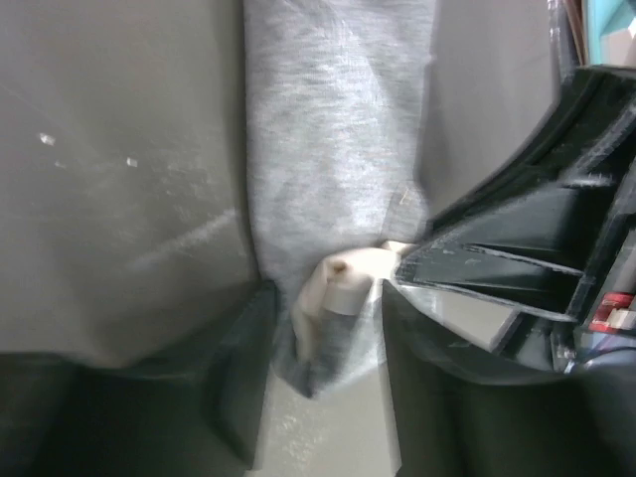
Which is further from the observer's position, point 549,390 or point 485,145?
point 485,145

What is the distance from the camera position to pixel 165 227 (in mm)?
124

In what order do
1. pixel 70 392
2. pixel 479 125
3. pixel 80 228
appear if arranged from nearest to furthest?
pixel 70 392, pixel 80 228, pixel 479 125

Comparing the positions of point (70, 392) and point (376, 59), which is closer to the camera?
point (70, 392)

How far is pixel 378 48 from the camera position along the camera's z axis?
0.161m

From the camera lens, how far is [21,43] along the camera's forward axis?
0.096 m

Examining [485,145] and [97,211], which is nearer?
[97,211]

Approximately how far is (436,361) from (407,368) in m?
0.024

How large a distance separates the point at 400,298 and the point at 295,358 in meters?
0.052

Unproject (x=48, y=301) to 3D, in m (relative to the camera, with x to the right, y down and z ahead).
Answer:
(-0.075, 0.017, 0.104)

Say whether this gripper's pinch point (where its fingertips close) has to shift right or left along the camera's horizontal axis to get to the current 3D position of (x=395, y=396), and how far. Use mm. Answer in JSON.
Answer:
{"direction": "right", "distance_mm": 21}

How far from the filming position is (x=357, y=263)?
15.8 cm

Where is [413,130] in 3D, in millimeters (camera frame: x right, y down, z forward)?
(45, -54, 194)

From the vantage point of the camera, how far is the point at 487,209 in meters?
0.165

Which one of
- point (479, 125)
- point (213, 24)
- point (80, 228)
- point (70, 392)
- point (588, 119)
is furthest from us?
point (479, 125)

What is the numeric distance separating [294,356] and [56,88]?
0.375ft

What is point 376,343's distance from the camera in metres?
0.162

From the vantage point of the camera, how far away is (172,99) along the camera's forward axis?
122 mm

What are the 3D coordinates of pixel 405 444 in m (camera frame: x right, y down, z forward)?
(0.021, 0.053, 0.100)

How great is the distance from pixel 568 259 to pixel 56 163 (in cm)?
18.8

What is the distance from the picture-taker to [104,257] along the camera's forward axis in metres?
0.113

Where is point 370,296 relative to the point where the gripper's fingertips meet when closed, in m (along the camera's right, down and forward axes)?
(0.018, 0.004, 0.011)

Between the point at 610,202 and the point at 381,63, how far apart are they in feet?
0.348

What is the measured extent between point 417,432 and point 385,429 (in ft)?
0.464

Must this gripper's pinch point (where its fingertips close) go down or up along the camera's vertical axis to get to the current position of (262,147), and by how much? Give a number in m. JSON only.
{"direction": "up", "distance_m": 0.052}

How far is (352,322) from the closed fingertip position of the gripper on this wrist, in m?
0.017

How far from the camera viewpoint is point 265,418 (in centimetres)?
15.7
